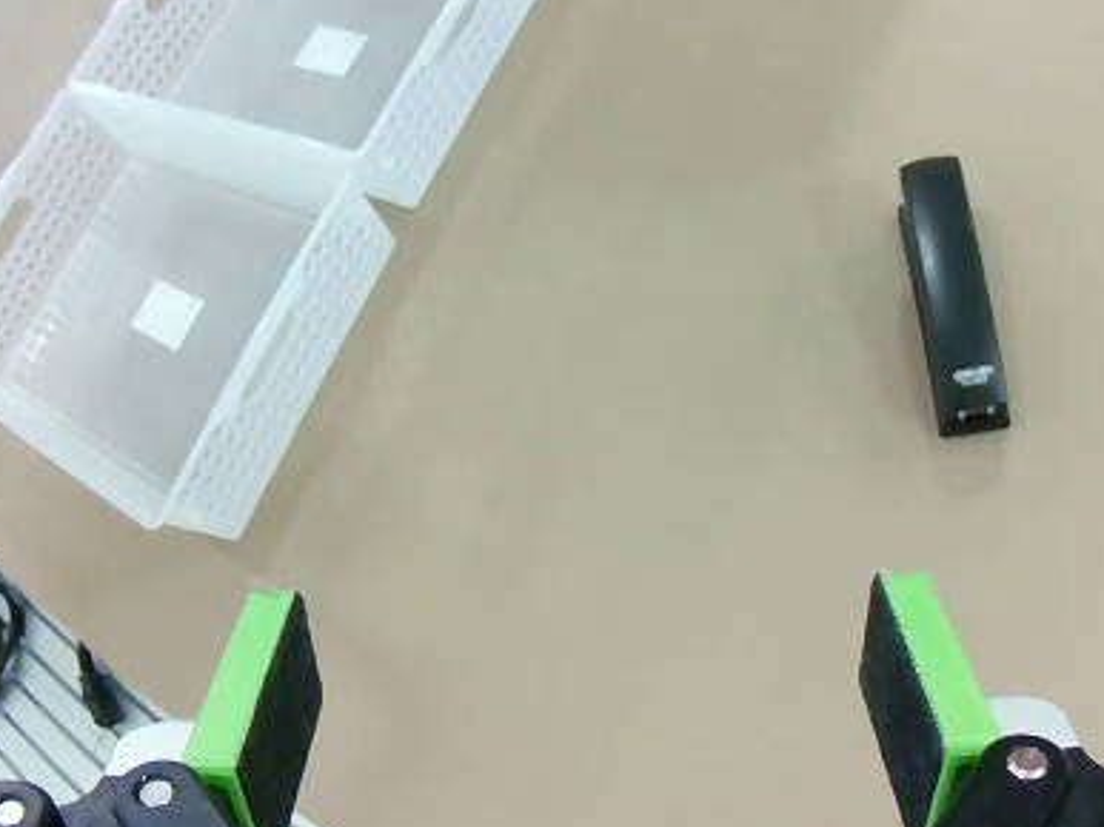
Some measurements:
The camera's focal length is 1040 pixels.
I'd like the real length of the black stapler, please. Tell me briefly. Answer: The estimated length of the black stapler is 12.2 centimeters.
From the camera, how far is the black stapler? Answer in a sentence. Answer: The image puts the black stapler at a depth of 42.0 centimeters.
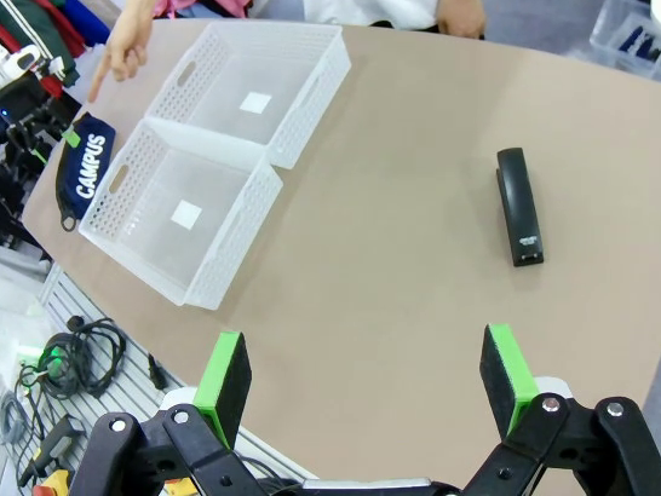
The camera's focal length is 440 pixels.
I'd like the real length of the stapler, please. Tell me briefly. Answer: The estimated length of the stapler is 11.9 centimeters.
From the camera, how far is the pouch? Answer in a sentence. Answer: The image puts the pouch at a depth of 72.0 centimeters.
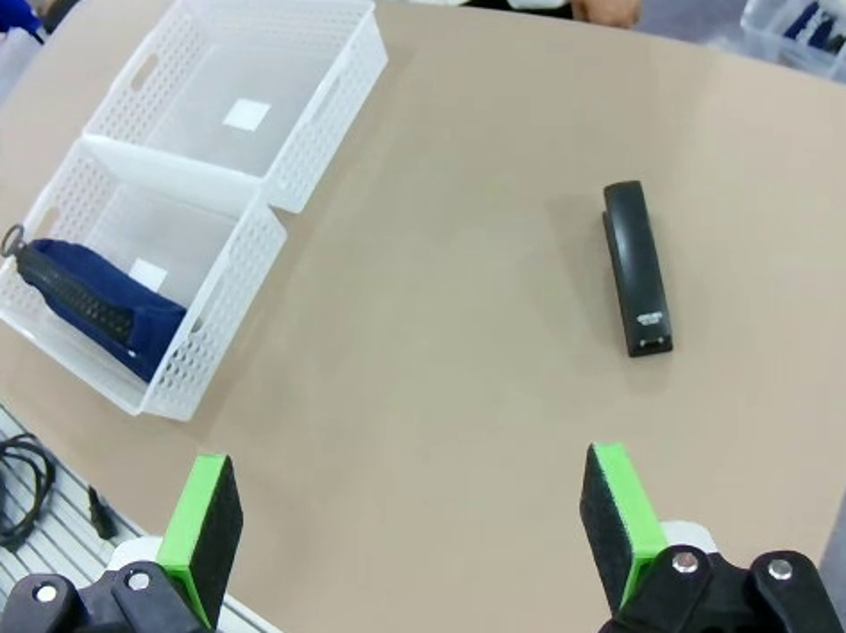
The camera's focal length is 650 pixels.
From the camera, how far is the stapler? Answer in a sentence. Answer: The image puts the stapler at a depth of 42.1 centimeters.
